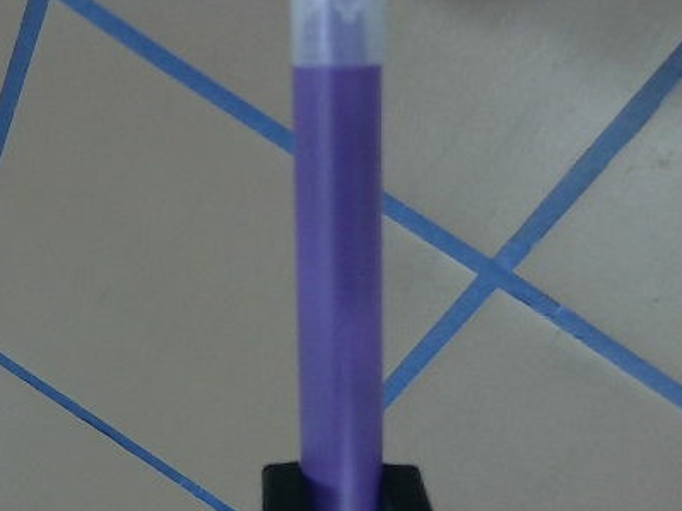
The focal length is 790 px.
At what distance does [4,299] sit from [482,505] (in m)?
0.29

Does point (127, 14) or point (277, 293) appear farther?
point (277, 293)

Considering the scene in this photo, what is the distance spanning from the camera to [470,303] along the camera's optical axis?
1.211 feet

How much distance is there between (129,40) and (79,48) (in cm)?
2.7

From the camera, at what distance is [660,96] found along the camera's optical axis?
30.2cm

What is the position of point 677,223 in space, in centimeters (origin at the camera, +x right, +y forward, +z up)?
(13.3, 32.5, 1.3)

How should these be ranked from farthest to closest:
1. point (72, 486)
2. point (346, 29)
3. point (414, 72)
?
1. point (72, 486)
2. point (414, 72)
3. point (346, 29)

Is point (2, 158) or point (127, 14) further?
point (2, 158)

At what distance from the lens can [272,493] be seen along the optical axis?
0.478 ft

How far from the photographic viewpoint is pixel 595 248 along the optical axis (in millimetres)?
340

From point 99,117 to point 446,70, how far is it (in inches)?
6.61

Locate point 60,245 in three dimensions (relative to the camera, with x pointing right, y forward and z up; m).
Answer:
(-0.152, 0.422, 0.005)

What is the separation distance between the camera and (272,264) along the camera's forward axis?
1.275ft

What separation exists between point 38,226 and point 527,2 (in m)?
0.27

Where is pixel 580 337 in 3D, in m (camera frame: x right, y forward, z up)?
(0.106, 0.363, -0.036)

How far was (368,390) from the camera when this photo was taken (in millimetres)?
138

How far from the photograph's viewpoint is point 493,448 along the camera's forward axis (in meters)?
0.41

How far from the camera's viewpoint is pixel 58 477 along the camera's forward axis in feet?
1.72

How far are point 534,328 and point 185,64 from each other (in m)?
0.20

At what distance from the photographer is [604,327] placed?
14.06 inches

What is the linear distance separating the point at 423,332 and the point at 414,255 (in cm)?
4.2

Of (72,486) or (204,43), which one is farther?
(72,486)

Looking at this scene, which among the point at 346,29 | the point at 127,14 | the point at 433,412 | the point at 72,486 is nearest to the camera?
the point at 346,29
